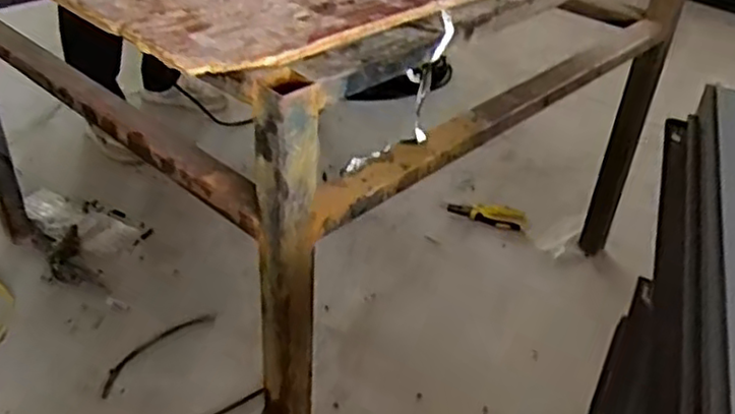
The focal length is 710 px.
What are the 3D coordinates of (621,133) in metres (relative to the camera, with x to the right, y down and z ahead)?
(0.518, -0.151, 1.483)

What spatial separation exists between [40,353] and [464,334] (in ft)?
2.627

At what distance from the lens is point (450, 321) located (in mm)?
1425

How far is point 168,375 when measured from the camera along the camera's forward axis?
4.205 ft

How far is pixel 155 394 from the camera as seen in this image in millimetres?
1249

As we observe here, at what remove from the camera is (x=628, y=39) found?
47.10 inches

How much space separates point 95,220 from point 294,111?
104.2 centimetres

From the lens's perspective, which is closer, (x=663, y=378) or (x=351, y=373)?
(x=663, y=378)

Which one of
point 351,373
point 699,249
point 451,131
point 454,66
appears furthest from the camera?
point 454,66

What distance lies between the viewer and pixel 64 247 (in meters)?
1.505

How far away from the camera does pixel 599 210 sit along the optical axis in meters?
1.578

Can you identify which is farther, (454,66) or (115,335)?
(454,66)

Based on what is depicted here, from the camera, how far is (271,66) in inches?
26.98

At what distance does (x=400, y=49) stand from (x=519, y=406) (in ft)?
2.497

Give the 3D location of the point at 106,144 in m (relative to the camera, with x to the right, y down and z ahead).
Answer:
(-0.651, -0.154, 1.723)

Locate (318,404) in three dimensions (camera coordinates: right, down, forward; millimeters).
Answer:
(-89, 351, 1261)

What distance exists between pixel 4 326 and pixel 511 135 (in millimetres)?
1323

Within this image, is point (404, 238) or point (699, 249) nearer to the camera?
point (699, 249)

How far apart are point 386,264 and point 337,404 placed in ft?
1.310

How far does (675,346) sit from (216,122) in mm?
1582

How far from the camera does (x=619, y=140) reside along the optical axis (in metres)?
1.490

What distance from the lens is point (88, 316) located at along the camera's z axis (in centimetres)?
137.0

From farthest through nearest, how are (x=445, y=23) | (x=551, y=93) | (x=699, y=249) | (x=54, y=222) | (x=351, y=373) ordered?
1. (x=54, y=222)
2. (x=351, y=373)
3. (x=551, y=93)
4. (x=445, y=23)
5. (x=699, y=249)
